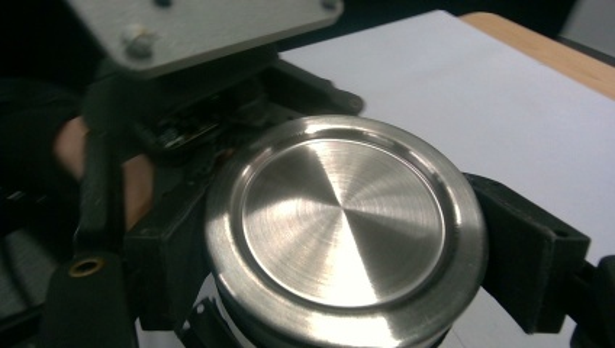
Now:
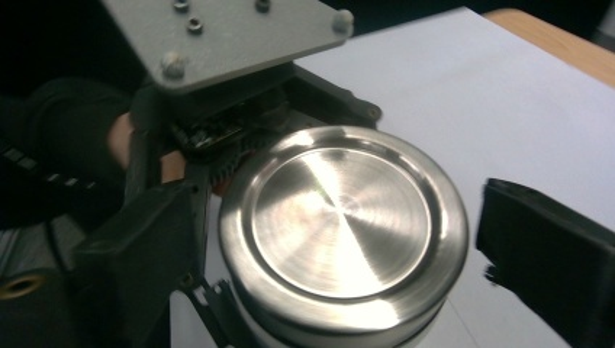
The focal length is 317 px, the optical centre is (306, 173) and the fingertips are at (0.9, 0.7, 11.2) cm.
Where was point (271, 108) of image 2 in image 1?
[249, 100]
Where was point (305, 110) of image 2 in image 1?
[284, 103]
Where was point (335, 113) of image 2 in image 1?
[316, 106]
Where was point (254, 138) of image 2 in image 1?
[231, 135]
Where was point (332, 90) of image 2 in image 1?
[312, 80]
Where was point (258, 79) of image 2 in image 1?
[234, 66]
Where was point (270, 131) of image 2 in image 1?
[249, 126]
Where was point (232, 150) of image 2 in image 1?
[206, 149]
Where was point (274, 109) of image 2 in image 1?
[252, 102]
